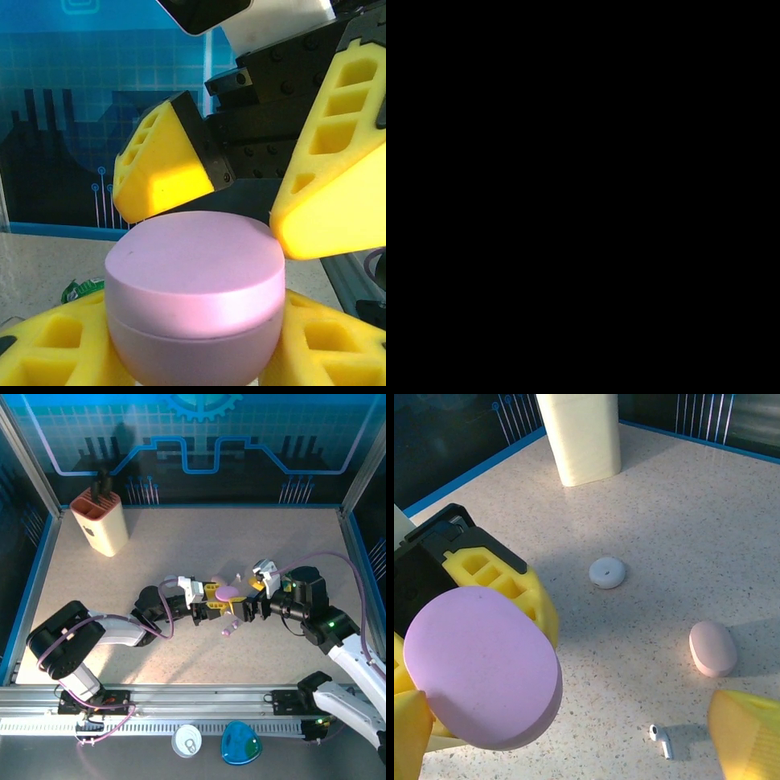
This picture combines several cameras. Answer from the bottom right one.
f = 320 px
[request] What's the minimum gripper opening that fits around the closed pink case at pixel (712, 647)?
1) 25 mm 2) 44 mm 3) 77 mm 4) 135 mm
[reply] 2
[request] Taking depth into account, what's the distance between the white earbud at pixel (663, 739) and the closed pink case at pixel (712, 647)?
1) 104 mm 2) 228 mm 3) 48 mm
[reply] 1
